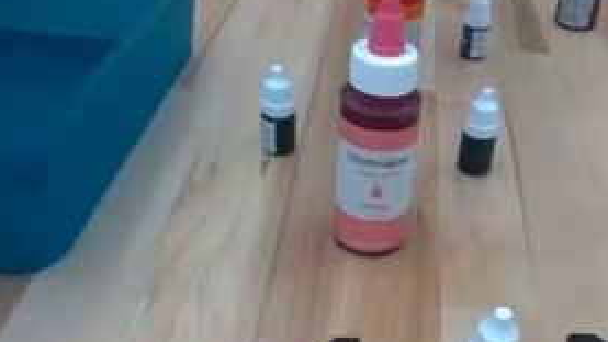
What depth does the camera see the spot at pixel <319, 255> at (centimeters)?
Approx. 33.6 cm.
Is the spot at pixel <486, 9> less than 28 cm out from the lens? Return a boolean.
False
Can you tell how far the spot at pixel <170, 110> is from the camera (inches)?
Approx. 17.5 in.
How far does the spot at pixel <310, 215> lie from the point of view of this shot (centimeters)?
Approx. 36.0 cm.
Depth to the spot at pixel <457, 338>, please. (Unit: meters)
Approx. 0.291 m.
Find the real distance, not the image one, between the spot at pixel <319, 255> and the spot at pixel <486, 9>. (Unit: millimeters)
Approx. 257 mm.
